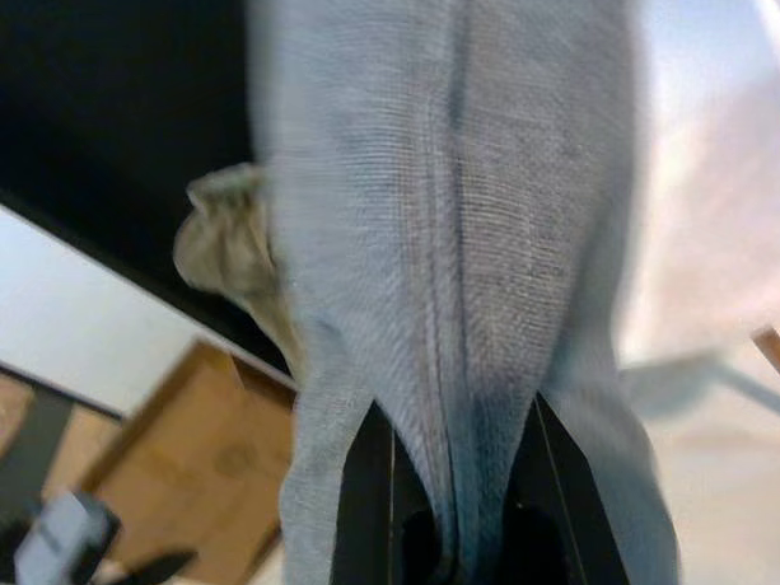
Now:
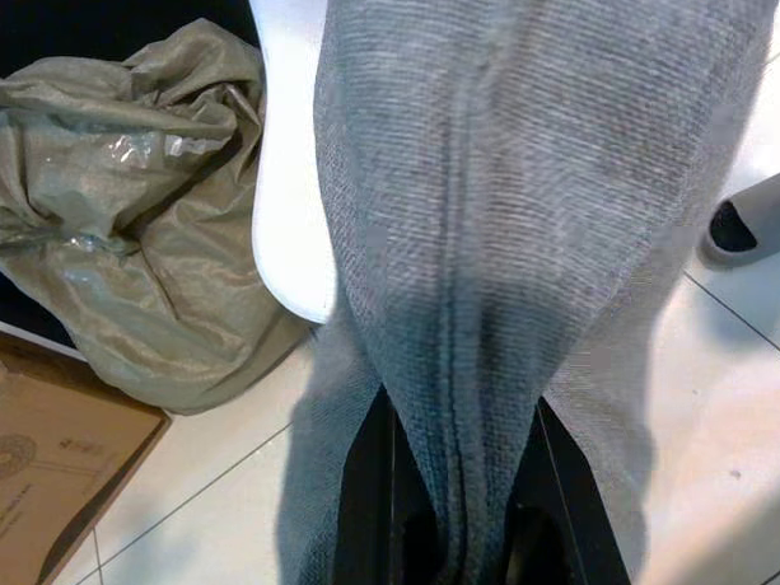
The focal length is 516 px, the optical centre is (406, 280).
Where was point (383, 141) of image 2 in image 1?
moved
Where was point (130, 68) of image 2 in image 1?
hidden
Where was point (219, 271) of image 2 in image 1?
hidden
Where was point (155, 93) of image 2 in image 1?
hidden
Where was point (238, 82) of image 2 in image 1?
hidden
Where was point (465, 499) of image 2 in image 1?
moved
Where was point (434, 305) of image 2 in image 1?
moved
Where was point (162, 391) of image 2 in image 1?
hidden
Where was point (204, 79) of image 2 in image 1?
hidden
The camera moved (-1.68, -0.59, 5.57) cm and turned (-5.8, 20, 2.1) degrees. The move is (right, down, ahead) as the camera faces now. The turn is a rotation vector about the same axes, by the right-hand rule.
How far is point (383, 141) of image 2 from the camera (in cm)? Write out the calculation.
In image 1: it moved, so can't triangulate
Depth: about 6.9 cm
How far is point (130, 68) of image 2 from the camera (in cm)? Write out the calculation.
In image 1: hidden, so can't triangulate
Depth: about 78.6 cm
